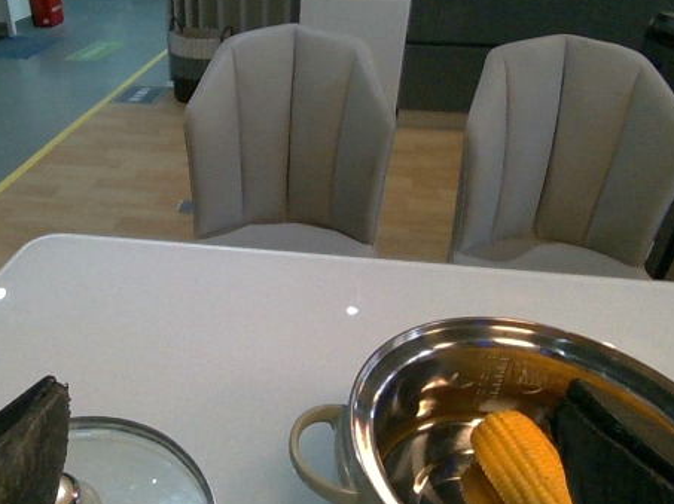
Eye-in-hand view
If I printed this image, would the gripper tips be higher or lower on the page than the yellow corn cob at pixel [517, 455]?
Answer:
higher
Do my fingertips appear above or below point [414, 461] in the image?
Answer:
above
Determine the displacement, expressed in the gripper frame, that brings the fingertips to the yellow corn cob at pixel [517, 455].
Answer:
0.179 m right, 0.252 m down, 0.219 m forward
